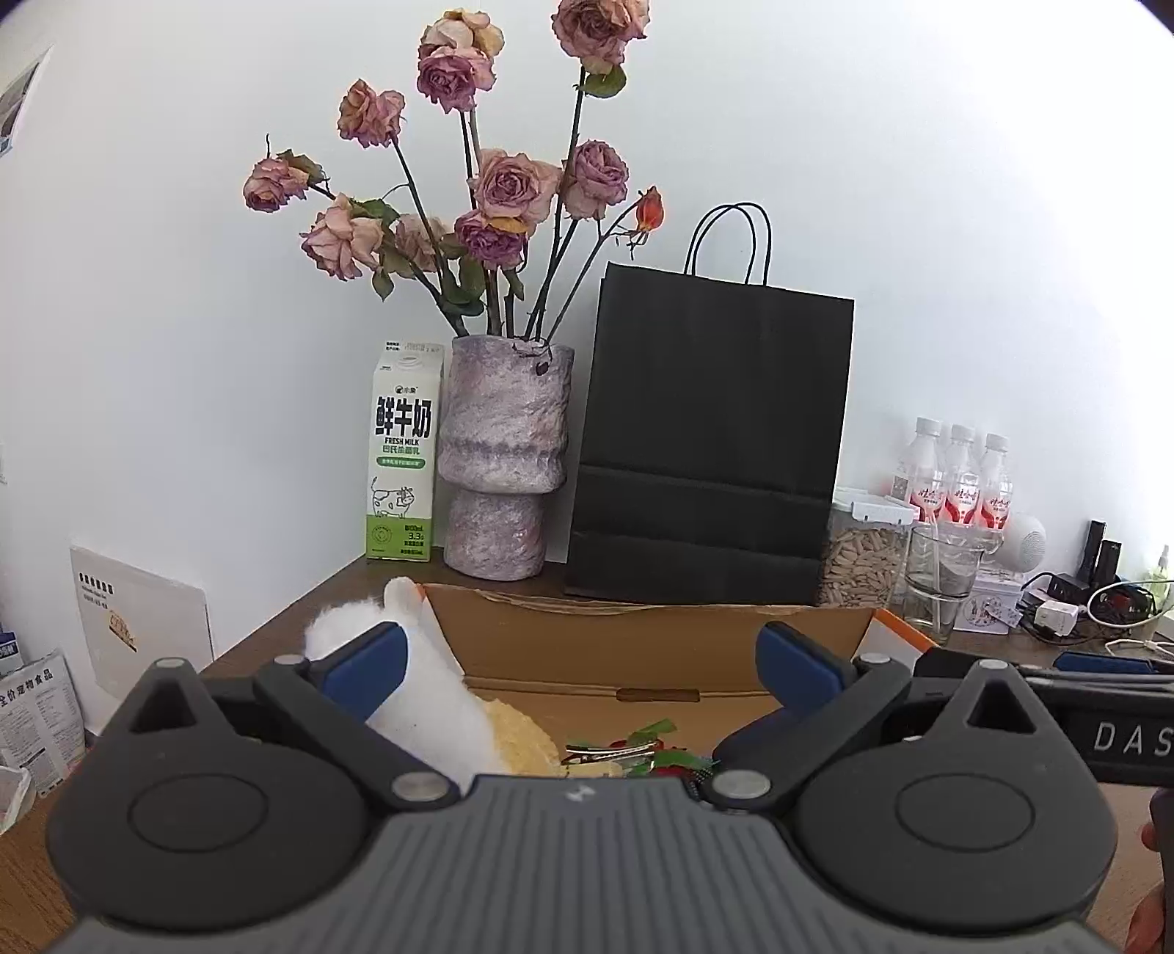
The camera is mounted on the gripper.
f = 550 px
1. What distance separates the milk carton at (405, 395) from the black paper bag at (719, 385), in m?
around 0.316 metres
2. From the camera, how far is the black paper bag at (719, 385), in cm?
around 50.9 centimetres
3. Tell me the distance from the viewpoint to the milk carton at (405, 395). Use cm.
around 54.1 centimetres
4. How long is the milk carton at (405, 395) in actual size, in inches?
around 9.2 inches
